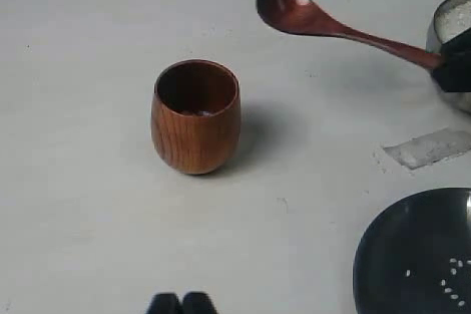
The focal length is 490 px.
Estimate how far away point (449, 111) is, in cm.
47.6
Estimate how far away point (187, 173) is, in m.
0.416
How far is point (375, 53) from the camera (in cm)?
52.3
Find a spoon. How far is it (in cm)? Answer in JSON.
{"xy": [284, 8], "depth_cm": 42.0}
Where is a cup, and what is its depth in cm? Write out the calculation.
Pixel: (194, 103)
Edges: (195, 59), (195, 174)
Size in pixels = 174 - 59 = 115 px
Actual size ≈ 9.2 cm
Depth = focal length · actual size / size in pixels = 490 · 9.2 / 115 = 39.2 cm
